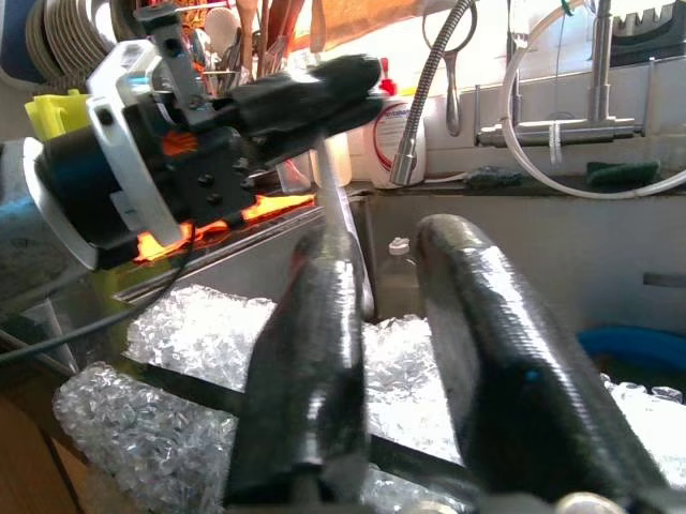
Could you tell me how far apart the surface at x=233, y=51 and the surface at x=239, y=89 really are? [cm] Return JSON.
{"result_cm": 60.7}
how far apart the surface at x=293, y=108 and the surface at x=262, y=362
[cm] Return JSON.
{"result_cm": 13.7}
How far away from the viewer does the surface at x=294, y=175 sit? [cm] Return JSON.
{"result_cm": 76.9}
